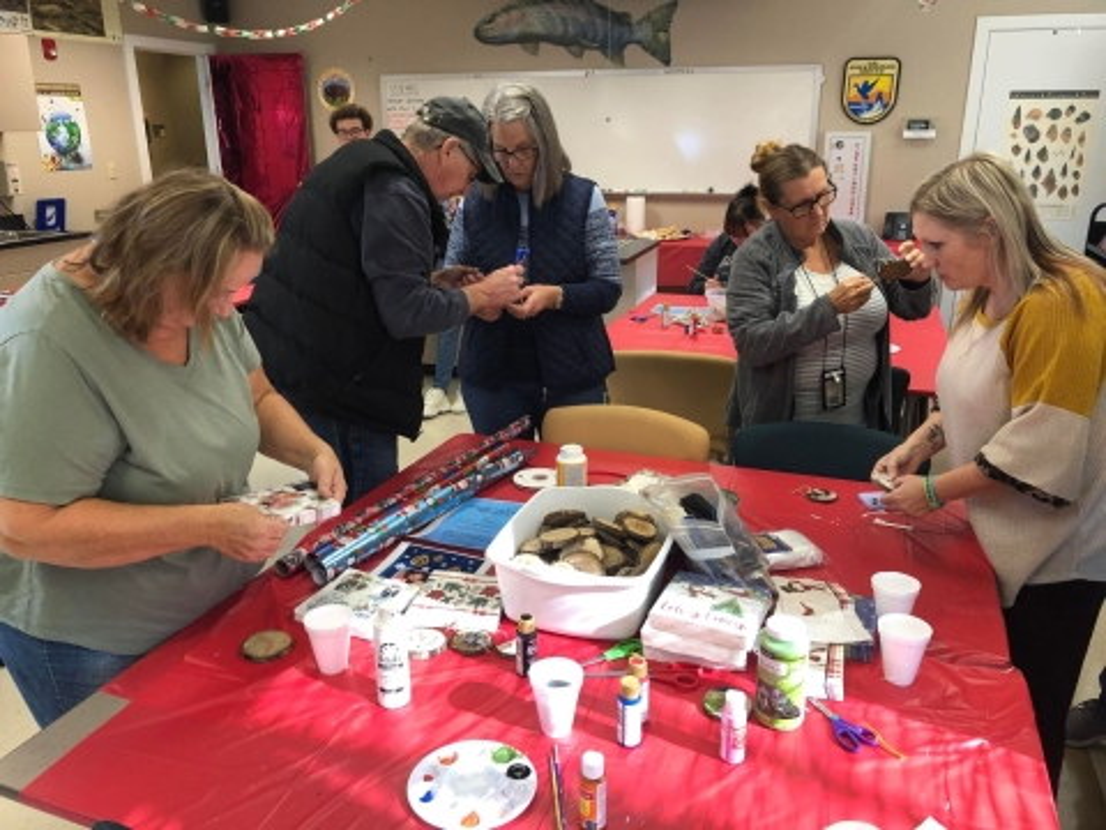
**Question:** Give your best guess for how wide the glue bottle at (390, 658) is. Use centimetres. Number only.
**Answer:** 4.3

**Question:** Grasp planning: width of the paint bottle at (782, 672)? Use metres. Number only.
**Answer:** 0.062

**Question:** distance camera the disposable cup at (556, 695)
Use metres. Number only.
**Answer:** 1.594

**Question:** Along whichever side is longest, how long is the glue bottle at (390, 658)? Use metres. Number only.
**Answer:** 0.138

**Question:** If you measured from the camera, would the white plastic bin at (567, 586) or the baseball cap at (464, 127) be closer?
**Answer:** white plastic bin

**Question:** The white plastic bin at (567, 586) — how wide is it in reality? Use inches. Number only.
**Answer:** 9.5

